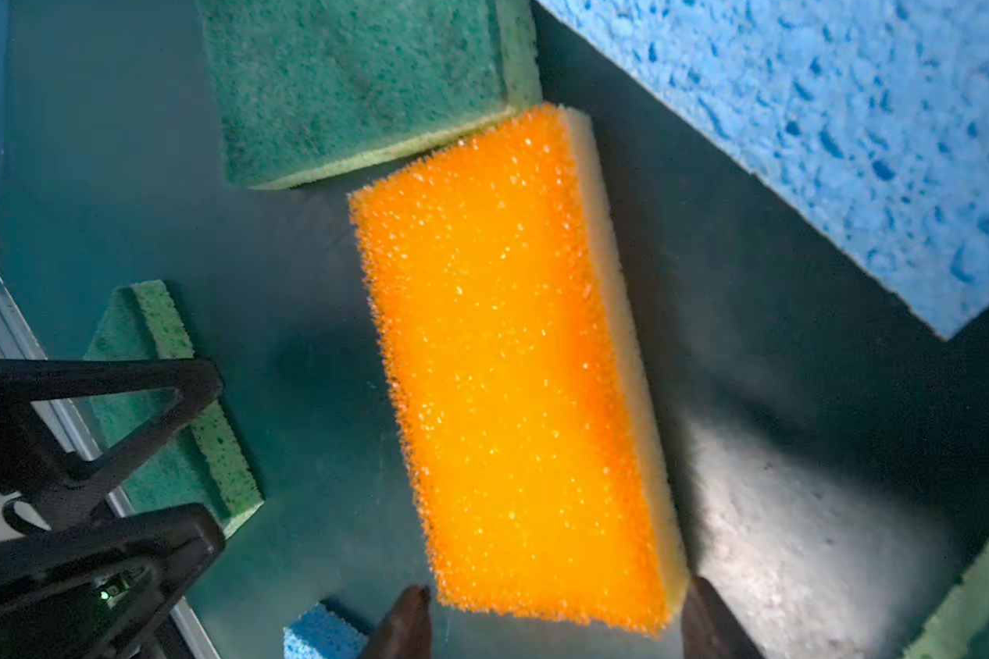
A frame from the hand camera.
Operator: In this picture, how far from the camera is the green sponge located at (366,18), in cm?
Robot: Roughly 13.7 cm
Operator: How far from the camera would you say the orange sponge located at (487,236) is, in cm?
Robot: Roughly 12.1 cm
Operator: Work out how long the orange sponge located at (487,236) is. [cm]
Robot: Roughly 10.8 cm
